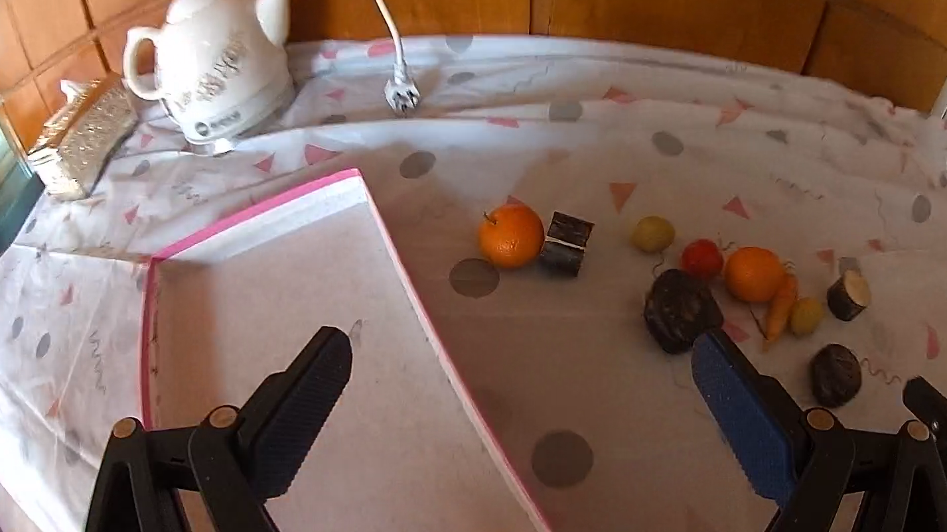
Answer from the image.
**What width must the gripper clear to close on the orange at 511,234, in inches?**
1.6 inches.

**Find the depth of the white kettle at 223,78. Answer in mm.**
302 millimetres.

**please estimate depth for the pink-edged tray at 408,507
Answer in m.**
0.151 metres.

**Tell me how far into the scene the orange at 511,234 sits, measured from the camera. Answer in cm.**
23.9 centimetres.

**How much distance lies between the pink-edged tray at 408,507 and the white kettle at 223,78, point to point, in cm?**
38.6 centimetres.

